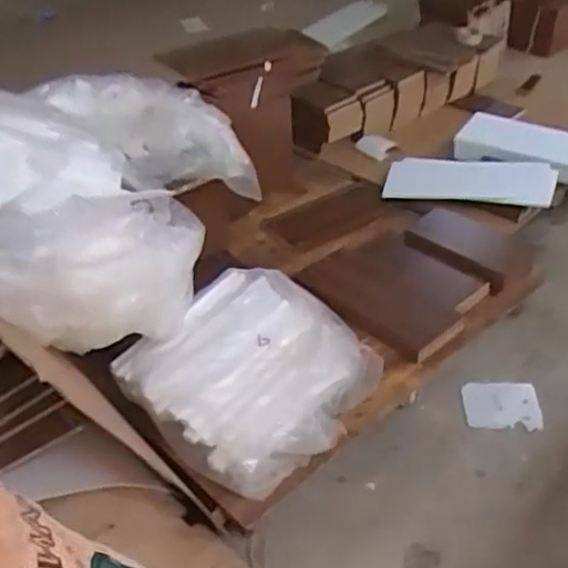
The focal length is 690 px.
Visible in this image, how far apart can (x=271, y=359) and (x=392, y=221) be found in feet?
2.99

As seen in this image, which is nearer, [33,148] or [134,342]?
[33,148]

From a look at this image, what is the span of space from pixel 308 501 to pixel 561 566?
0.57 metres

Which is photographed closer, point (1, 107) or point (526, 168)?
point (1, 107)

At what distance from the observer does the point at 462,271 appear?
1928 millimetres

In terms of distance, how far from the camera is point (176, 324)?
154.2 cm

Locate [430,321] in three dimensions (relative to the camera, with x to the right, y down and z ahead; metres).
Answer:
(0.392, 0.101, 1.825)

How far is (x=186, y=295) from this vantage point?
1.56 m

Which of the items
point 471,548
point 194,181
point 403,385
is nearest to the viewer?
point 471,548

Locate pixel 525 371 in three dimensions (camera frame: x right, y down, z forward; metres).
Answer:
(0.702, 0.255, 1.961)

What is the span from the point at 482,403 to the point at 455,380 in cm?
11.1

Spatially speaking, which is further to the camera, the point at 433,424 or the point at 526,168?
the point at 526,168

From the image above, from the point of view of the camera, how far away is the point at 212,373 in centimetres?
145.3

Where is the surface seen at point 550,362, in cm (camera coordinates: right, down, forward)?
(79.0, 23.3, 199.0)

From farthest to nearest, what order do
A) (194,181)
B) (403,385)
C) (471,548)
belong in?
(194,181) → (403,385) → (471,548)

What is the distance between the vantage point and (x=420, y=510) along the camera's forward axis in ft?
5.16

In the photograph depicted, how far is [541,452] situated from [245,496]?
789mm

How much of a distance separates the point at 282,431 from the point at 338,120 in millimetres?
1489

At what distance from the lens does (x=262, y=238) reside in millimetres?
2151

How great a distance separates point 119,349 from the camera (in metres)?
1.64

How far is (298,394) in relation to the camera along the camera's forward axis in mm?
1536

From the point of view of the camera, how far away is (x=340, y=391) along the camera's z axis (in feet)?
5.06

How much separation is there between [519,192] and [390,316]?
78.6cm
